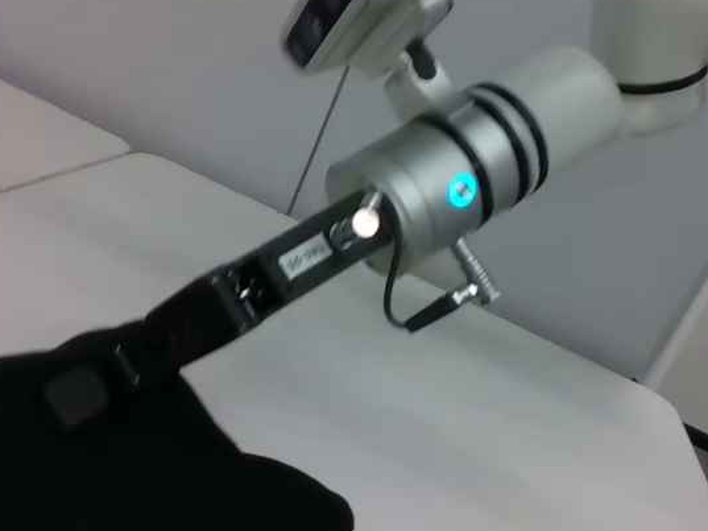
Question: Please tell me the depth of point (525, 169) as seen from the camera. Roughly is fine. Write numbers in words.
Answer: Fifteen inches

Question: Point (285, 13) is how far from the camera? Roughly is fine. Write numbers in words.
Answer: Twenty-eight inches

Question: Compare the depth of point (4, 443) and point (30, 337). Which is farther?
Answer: Point (30, 337)

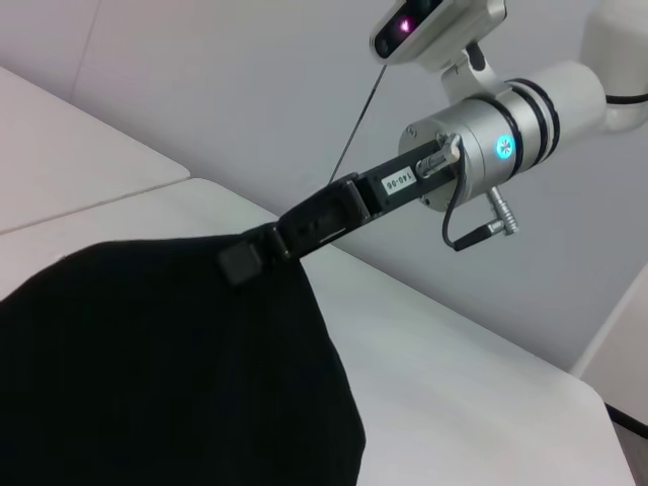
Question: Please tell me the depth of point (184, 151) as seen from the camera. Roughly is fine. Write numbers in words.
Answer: Thirty-two inches

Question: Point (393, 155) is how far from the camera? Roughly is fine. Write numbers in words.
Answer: Twenty-nine inches

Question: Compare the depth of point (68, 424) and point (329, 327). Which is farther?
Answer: Point (329, 327)

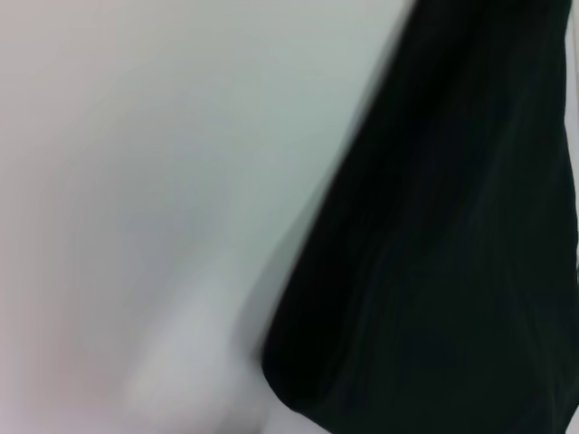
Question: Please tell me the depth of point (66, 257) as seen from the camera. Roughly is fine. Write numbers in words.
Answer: Five inches

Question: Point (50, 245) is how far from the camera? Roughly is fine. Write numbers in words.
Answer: Five inches

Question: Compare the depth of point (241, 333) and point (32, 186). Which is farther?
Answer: Point (241, 333)

